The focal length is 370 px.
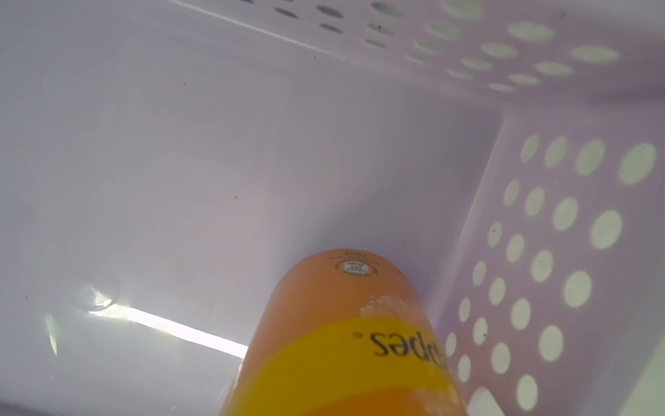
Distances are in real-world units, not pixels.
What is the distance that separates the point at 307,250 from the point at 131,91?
0.291ft

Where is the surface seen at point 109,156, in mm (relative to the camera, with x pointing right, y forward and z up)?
(-90, 154, 18)

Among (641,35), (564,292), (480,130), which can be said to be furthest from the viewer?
(480,130)

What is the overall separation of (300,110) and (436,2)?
0.074m

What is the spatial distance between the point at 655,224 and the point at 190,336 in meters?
0.171

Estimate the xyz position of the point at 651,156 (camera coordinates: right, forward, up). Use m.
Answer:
(0.070, 0.079, 0.010)

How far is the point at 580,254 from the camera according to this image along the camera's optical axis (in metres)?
0.091

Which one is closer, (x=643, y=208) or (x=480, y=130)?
(x=643, y=208)

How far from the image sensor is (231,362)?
0.169 meters

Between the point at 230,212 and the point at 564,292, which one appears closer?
the point at 564,292

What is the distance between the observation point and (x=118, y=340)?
0.169 meters

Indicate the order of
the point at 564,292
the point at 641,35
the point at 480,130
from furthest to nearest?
the point at 480,130 → the point at 564,292 → the point at 641,35

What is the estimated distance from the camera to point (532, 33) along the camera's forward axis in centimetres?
8.1

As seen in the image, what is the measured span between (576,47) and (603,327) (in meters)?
0.057

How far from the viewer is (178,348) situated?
0.169 m

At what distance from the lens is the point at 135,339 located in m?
0.169

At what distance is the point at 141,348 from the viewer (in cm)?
17.0

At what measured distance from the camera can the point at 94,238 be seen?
0.526 ft

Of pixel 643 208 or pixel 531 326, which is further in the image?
pixel 531 326

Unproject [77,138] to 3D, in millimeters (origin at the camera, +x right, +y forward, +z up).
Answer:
(-101, 153, 25)

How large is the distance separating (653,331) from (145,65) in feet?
0.571

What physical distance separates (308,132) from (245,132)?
2.5cm

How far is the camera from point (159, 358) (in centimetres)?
17.0
